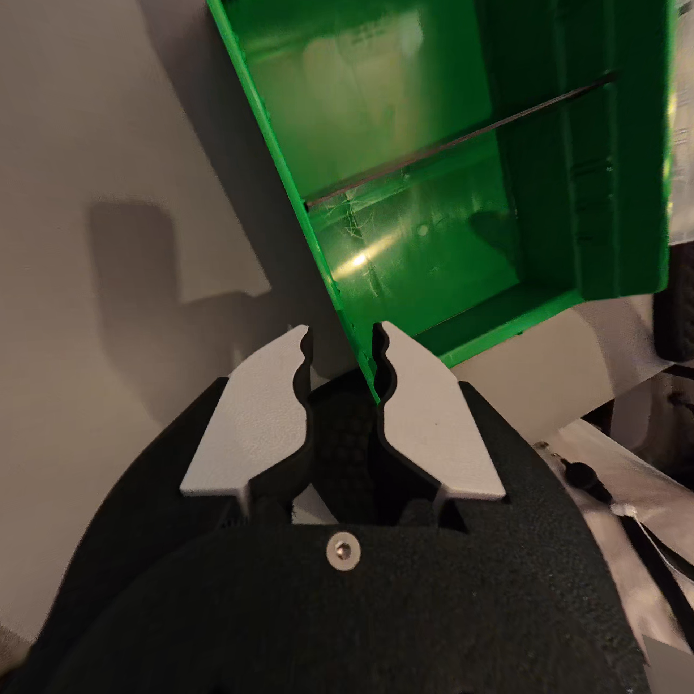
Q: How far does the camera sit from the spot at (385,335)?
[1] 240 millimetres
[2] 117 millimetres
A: 2
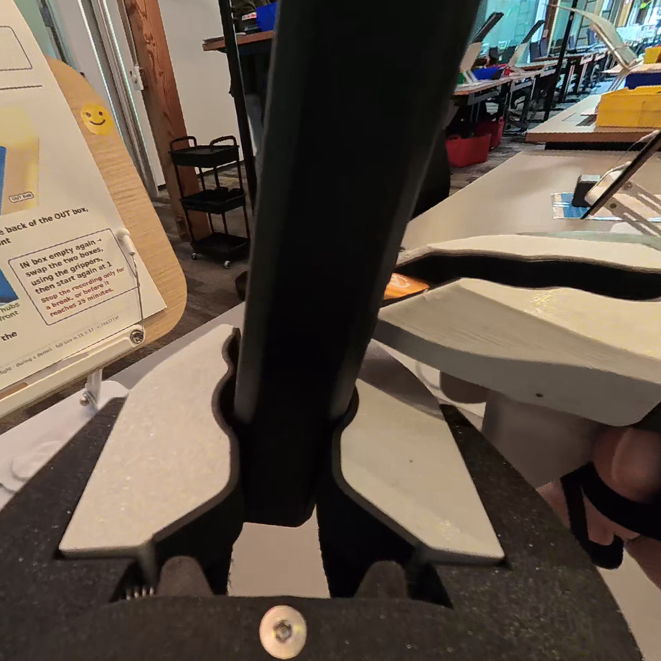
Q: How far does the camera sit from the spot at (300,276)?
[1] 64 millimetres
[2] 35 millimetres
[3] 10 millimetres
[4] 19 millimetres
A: 1
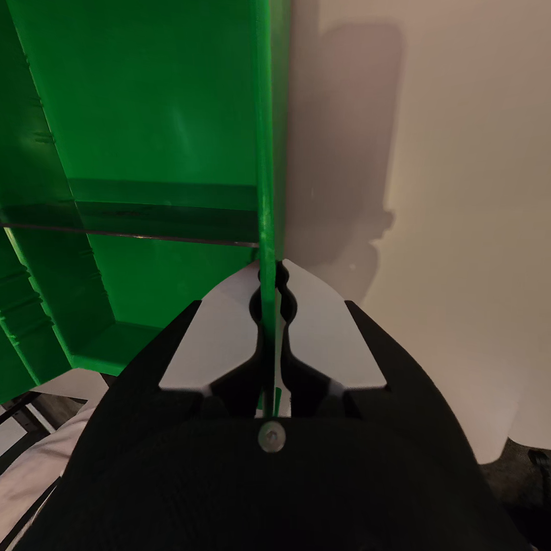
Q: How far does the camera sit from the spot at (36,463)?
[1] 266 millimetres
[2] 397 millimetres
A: 2
